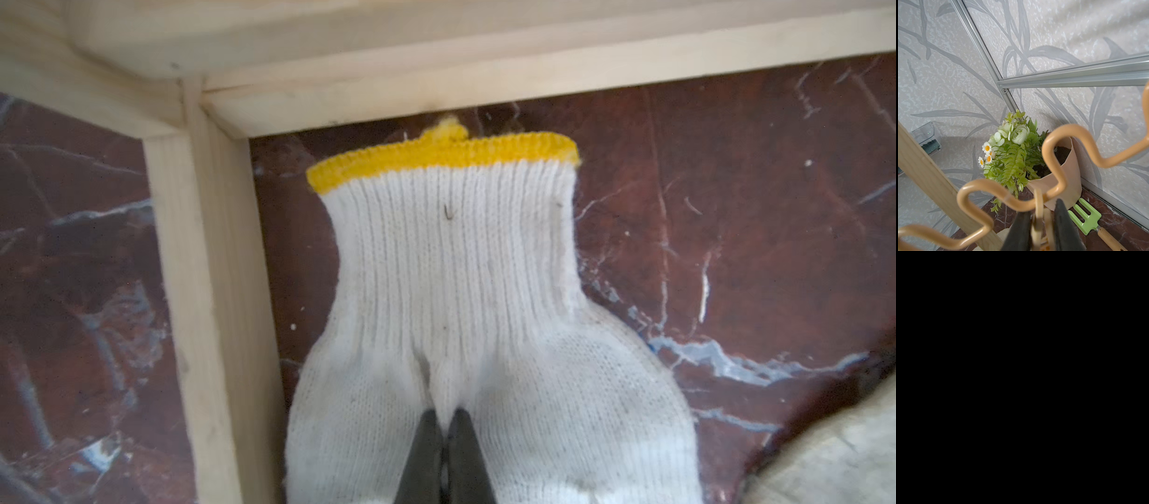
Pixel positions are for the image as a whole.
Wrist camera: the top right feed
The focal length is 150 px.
**Question:** Is the green garden fork at (1085, 216) located on the left relative to the gripper in this image?
[A] No
[B] Yes
**Answer:** A

**Question:** How far forward is the green garden fork at (1085, 216), measured from the fingertips along where the gripper points?
[A] 104 mm
[B] 211 mm
[C] 51 mm
**Answer:** B

**Question:** Need depth of the beige clip at (1038, 213) from the camera.
[A] 18 mm
[B] 76 mm
[C] 47 mm
[D] 29 mm
**Answer:** B

**Question:** Lateral shift needed to align the end effector with the beige clip at (1038, 213)?
**Answer:** left by 2 mm

